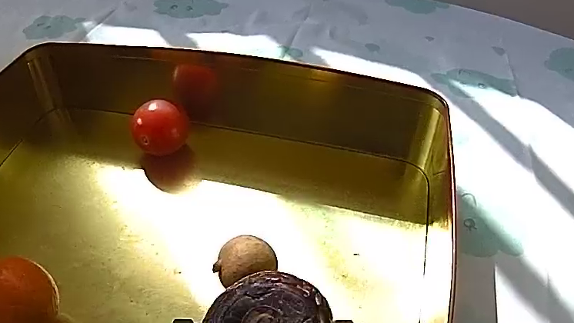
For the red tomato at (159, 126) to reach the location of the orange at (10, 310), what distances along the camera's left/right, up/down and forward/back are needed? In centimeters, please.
left 3.9, down 7.8 and back 8.3
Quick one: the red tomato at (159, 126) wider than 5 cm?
No
